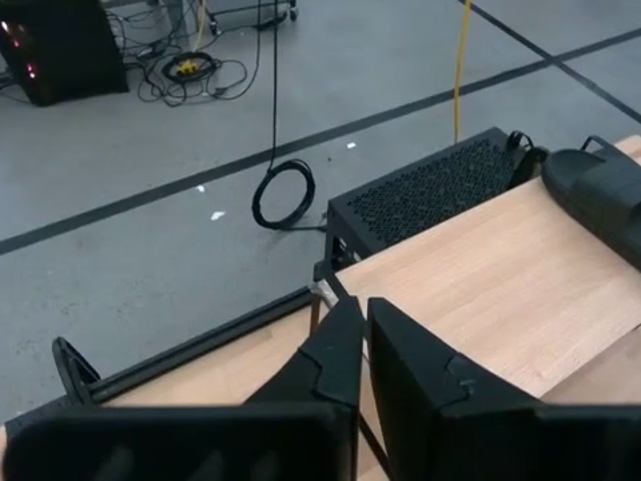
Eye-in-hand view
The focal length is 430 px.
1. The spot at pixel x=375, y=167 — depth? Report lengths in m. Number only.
2.013
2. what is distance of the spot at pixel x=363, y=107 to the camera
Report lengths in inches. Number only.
90.3
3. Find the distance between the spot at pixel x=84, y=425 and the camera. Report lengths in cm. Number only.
3.5
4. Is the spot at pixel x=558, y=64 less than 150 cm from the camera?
Nope
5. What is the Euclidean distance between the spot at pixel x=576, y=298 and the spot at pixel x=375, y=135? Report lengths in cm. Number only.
182.2
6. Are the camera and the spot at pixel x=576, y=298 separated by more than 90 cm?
Nope
